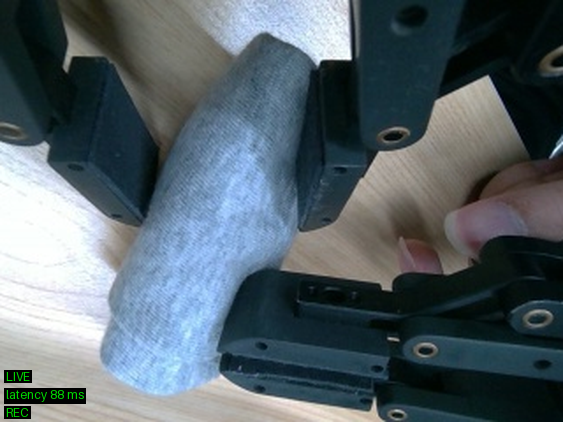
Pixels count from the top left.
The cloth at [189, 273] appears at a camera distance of eight centimetres.
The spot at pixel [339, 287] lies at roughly ten centimetres from the camera.
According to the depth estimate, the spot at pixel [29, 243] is ten centimetres from the camera.
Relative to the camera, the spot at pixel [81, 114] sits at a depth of seven centimetres.
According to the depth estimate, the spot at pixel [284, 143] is eight centimetres from the camera.
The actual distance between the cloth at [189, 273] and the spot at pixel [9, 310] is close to seven centimetres.
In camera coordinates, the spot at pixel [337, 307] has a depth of nine centimetres.
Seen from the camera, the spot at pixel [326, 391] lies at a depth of ten centimetres.
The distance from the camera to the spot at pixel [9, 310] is eleven centimetres.
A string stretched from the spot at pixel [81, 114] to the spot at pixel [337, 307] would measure seven centimetres.
